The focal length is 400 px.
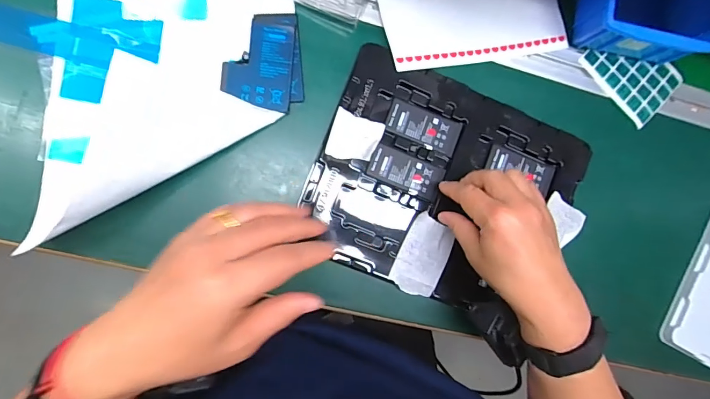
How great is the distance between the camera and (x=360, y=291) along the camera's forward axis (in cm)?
40.8

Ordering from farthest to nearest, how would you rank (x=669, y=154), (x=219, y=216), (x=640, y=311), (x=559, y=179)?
(x=669, y=154), (x=640, y=311), (x=559, y=179), (x=219, y=216)

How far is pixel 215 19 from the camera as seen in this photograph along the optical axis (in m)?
0.381

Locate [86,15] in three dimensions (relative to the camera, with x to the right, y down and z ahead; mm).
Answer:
(-251, -172, 370)

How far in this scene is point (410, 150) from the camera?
16.16 inches

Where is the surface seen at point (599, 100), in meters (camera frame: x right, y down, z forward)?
(0.281, -0.114, 0.456)

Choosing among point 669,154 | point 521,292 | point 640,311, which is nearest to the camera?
point 521,292

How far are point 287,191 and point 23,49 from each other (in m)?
0.271

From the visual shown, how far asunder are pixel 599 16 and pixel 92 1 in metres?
0.499

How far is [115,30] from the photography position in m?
0.373

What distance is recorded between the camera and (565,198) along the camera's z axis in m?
0.429

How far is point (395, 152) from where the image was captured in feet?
1.338

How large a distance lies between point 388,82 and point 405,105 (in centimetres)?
2.9

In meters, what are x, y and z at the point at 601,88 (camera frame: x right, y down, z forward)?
(0.281, -0.127, 0.451)

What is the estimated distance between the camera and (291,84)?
0.392 m

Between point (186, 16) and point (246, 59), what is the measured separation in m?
0.068

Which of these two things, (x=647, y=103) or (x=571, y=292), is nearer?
(x=571, y=292)

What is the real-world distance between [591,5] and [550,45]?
5.2 centimetres

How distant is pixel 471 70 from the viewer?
1.377ft

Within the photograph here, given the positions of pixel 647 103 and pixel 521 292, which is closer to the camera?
pixel 521 292

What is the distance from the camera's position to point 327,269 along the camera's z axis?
1.285ft

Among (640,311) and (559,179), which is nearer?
(559,179)

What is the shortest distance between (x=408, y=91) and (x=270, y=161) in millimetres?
158
